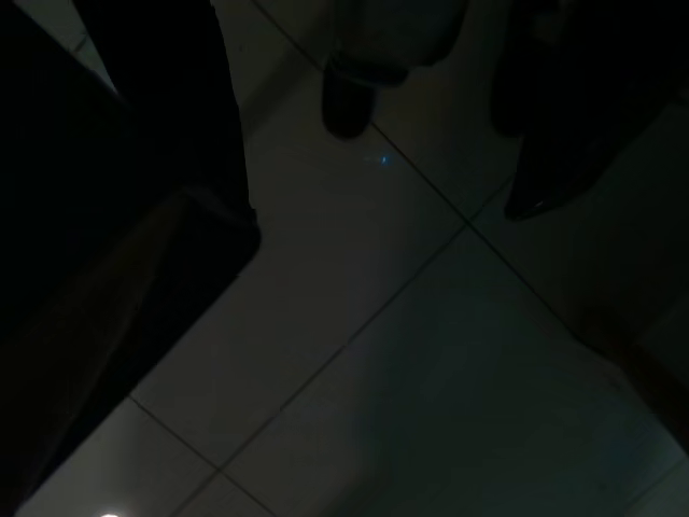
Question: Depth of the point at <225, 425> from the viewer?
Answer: It's about 72.0 centimetres away.

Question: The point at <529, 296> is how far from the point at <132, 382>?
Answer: About 66.0 centimetres apart.

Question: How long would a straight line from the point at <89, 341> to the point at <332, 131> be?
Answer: Straight line: 44.3 centimetres.

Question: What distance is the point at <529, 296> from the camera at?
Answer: Roughly 66.5 centimetres.

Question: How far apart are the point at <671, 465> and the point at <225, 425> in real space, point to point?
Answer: About 80.4 centimetres.

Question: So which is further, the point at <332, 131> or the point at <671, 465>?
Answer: That's the point at <671, 465>.

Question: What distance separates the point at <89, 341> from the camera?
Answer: It's roughly 25.5 centimetres from the lens.

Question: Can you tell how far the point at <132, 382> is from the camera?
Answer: Roughly 70.5 centimetres from the viewpoint.

